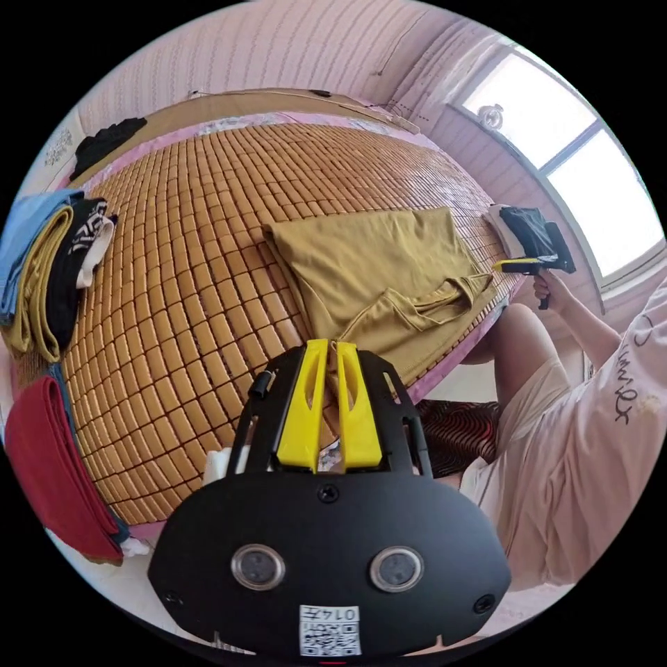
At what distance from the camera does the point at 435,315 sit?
0.318 meters

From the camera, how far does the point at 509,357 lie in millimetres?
387

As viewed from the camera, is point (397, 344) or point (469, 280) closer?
point (397, 344)

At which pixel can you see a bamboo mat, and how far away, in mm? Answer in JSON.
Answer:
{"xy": [209, 230], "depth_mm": 238}

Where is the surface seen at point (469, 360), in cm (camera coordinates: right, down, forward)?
(48.6, 7.1, 61.5)

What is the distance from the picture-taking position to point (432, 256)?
36.4cm

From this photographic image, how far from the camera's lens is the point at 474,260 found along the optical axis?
419mm

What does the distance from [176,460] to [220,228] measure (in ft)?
1.078

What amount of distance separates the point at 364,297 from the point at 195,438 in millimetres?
292

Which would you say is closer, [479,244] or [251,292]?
[251,292]

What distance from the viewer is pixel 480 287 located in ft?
1.263

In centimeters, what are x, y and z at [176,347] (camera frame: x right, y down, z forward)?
(-19.4, 0.7, 19.3)

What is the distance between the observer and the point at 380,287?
297mm

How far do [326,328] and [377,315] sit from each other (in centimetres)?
8.0

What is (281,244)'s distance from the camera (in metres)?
0.258

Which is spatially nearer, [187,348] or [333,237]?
[187,348]

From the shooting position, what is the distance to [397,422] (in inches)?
2.85

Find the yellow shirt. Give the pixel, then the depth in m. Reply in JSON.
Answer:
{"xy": [361, 271], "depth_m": 0.294}

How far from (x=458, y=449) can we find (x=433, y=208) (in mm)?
594
